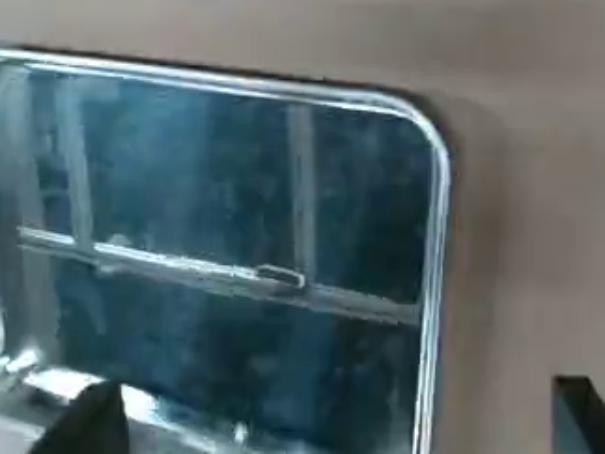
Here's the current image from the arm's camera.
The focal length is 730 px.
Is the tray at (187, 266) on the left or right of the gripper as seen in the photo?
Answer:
Left.
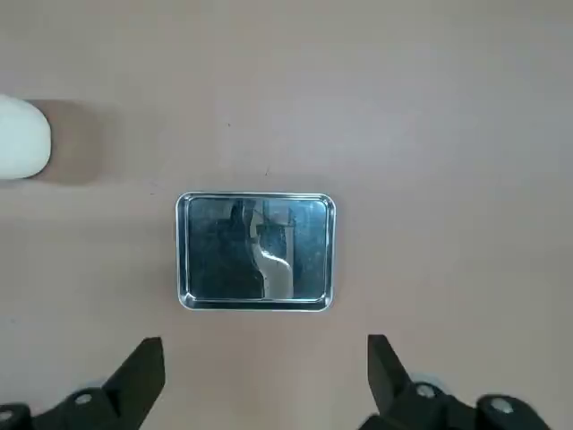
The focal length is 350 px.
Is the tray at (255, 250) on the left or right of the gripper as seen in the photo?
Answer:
Left.
